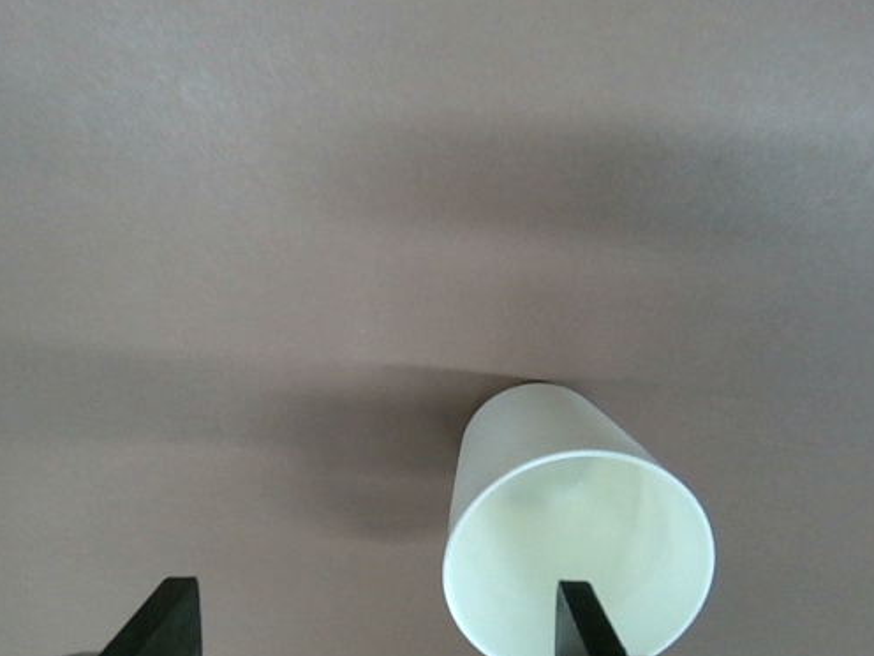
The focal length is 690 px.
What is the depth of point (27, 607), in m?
0.292
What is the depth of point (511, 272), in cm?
25.0
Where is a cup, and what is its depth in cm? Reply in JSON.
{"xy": [561, 498], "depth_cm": 27.1}
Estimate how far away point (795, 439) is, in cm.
27.5
